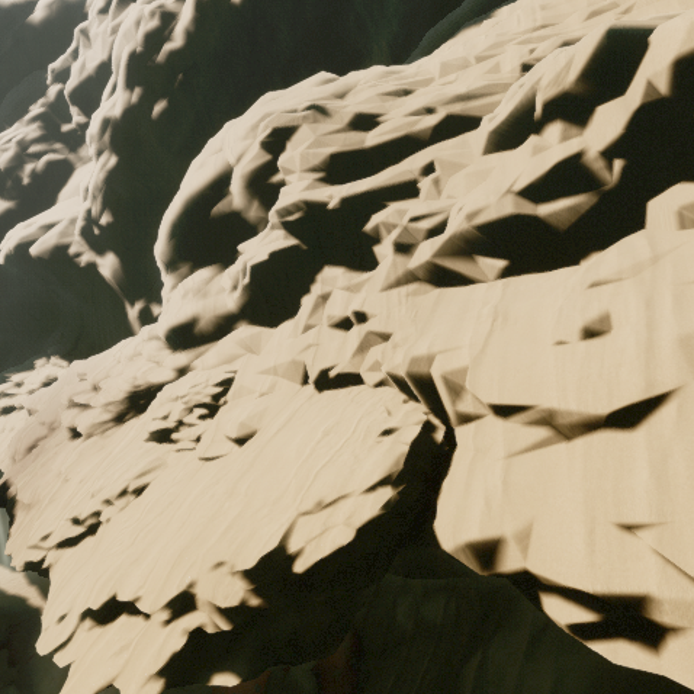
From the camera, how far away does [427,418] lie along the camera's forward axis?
11.8m

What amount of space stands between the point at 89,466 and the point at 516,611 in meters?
18.0

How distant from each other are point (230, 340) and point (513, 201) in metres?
13.5

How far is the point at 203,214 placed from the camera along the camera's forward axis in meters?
23.3

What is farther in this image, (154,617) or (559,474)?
(154,617)

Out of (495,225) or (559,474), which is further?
(495,225)

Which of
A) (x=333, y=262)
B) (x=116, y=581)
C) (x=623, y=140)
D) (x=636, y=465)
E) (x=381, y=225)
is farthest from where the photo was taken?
(x=333, y=262)

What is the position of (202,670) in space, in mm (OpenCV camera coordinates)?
(-3071, 6821, 9636)

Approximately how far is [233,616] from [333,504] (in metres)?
3.06

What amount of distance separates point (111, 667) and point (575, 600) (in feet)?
31.4

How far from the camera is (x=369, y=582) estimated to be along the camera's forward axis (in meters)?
11.2

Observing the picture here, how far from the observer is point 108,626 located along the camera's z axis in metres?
11.6

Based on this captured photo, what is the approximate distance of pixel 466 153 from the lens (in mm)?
15224

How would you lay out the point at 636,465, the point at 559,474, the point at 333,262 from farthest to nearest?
the point at 333,262 → the point at 559,474 → the point at 636,465

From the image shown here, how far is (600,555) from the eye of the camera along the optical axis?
7.36 metres

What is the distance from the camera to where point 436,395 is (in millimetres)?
11648

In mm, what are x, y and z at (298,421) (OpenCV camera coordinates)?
(-1589, 2386, 14721)

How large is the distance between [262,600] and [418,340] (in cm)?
703

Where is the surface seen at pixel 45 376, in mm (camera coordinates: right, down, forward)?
(-27762, 2756, 40923)

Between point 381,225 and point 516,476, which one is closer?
point 516,476

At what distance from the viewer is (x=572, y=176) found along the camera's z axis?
12.0 meters

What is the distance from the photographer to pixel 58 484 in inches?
812

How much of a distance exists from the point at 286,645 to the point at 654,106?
14219 mm
